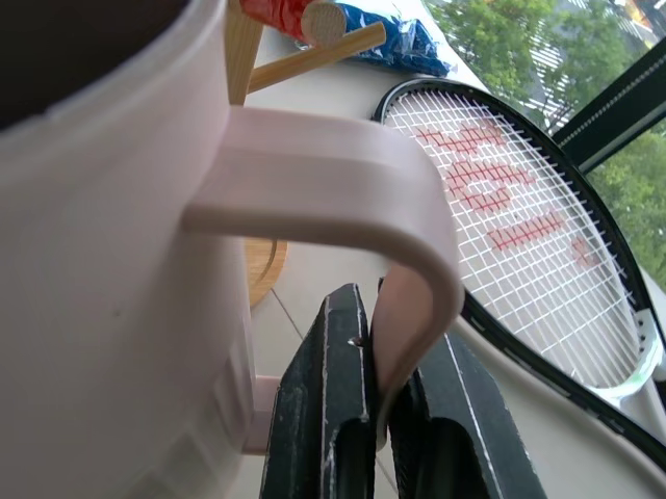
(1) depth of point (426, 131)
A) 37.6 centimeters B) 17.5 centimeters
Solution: A
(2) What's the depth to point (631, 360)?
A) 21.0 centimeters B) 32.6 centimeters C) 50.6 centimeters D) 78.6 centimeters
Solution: B
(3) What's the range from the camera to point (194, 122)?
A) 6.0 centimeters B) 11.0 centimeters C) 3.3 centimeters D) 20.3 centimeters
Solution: A
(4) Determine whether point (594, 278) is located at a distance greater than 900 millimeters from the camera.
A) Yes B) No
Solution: B
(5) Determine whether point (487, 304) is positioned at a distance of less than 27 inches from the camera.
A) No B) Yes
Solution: B
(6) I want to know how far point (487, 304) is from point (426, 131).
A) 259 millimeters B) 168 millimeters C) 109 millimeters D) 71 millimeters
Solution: B
